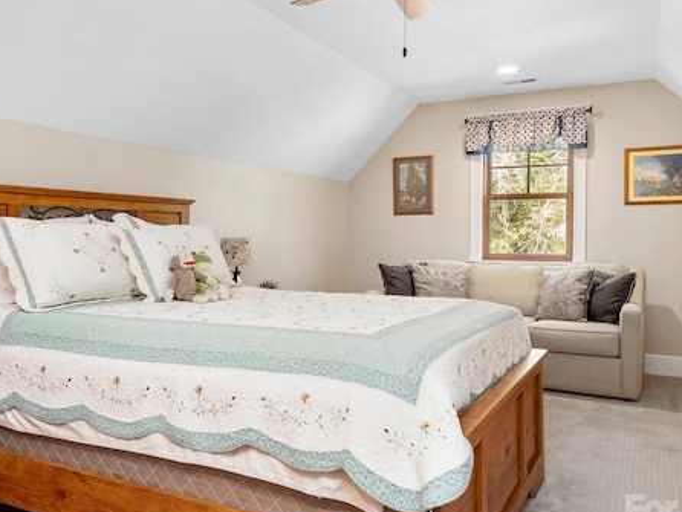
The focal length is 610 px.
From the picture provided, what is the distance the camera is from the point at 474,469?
6.81 ft

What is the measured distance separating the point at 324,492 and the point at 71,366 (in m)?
1.08

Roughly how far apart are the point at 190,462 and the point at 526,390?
156 cm

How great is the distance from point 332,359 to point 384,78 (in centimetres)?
390

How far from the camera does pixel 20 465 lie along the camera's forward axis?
2.38 metres

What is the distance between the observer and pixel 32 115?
3.19m

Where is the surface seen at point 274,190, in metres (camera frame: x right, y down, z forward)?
(-0.61, -0.60, 5.49)

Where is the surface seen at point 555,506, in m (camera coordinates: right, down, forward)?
(0.94, 1.10, 2.88)

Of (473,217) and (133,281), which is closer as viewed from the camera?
(133,281)

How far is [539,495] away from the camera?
298 cm

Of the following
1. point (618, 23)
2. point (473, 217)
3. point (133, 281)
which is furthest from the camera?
point (473, 217)

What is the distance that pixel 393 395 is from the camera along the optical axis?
1.76 meters

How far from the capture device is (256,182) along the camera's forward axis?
5.24m

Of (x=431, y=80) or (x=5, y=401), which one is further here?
(x=431, y=80)

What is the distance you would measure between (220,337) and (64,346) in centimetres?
67

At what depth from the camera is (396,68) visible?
16.3 feet

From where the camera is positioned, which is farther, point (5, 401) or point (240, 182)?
point (240, 182)

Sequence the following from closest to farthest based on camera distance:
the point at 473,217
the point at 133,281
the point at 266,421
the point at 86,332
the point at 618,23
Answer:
1. the point at 266,421
2. the point at 86,332
3. the point at 133,281
4. the point at 618,23
5. the point at 473,217

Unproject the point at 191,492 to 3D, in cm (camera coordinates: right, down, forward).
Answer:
(-51, 80, 209)

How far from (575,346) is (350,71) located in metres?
2.71

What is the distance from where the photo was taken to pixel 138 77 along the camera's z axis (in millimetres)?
3506

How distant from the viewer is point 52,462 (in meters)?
2.34

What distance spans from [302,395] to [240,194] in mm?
3389
